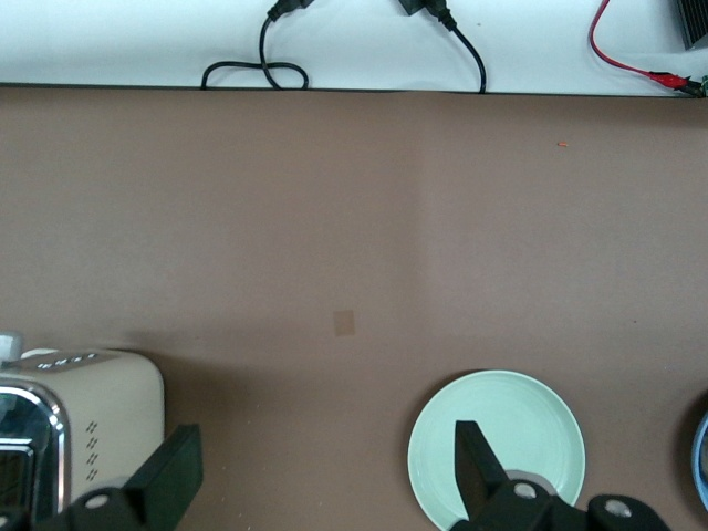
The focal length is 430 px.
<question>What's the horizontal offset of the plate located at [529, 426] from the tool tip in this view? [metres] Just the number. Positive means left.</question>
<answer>-0.209</answer>
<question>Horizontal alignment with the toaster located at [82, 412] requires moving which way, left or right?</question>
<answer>left</answer>
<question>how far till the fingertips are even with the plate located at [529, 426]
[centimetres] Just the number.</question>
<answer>31.9</answer>
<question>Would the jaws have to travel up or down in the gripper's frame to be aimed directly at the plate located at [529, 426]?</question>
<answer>down</answer>
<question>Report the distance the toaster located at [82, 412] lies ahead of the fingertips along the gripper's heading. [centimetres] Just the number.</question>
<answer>18.6</answer>
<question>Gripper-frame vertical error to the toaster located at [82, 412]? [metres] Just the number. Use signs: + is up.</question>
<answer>-0.073</answer>
